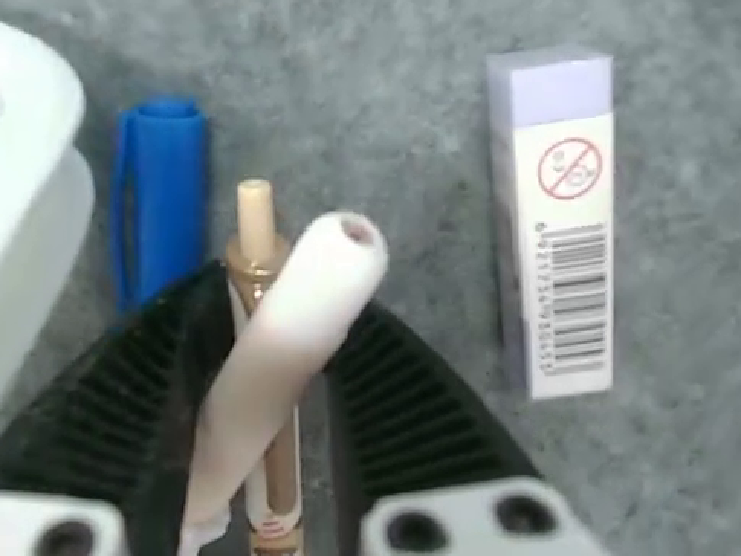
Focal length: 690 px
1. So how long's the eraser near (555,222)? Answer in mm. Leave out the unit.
60
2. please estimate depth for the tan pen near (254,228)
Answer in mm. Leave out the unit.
117
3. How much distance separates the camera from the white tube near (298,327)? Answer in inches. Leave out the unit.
3.9
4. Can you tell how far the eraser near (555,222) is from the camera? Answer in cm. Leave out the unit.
11.1
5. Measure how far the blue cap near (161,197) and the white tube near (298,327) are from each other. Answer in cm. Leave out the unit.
3.4
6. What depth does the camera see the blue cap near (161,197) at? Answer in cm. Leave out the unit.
11.7
